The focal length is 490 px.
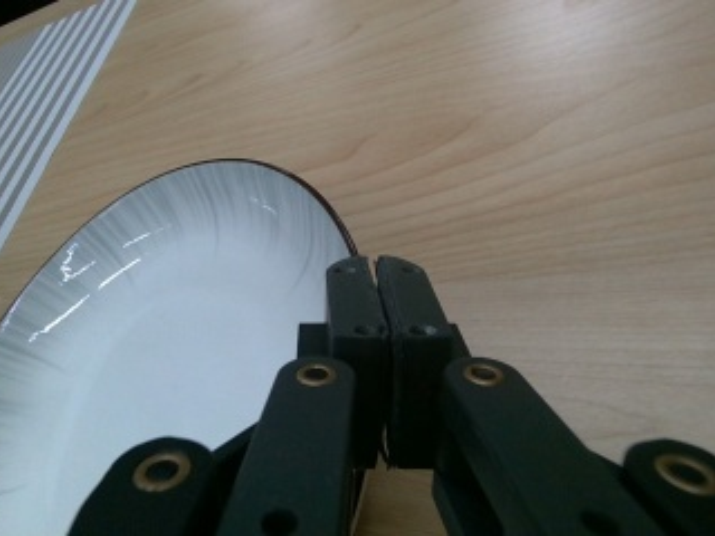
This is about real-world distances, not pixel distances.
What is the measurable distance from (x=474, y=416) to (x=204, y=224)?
15.5cm

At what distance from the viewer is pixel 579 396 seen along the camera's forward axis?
147mm

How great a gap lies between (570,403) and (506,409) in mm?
95

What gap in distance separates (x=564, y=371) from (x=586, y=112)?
108mm

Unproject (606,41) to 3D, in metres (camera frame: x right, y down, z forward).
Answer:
(0.107, -0.098, 0.214)

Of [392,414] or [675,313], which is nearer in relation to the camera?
[392,414]

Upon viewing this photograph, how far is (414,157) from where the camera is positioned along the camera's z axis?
0.219 meters

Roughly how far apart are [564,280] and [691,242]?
1.54 inches

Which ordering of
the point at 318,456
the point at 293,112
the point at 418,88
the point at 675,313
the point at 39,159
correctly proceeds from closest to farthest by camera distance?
the point at 318,456 → the point at 675,313 → the point at 418,88 → the point at 293,112 → the point at 39,159

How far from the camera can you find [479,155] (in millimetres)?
207

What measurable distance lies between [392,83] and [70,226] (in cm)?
21.4

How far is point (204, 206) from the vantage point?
0.632ft

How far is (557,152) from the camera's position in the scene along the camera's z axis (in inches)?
7.60

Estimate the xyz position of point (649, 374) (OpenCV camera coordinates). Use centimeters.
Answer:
(8.4, 3.1, 14.4)

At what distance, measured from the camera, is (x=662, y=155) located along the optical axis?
17.7 cm

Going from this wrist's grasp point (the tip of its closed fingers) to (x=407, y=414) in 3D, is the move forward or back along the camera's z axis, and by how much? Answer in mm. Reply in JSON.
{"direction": "back", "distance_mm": 33}

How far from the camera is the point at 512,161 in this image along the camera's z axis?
19.9 cm

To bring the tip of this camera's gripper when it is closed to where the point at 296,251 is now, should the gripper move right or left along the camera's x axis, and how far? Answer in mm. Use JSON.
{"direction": "left", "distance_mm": 25}

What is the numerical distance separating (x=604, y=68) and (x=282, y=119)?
15.8 centimetres

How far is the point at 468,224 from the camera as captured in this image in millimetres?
191

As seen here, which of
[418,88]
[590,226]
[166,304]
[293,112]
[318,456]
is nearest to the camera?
[318,456]

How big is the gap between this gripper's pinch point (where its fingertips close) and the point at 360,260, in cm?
0.9

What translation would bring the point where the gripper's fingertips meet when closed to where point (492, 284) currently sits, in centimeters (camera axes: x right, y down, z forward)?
(4.5, -0.1, 6.2)

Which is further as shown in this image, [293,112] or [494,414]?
[293,112]

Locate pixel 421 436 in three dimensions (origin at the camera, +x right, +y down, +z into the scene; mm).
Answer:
(10, 28, 80)

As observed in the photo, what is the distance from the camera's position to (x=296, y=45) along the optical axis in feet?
0.999
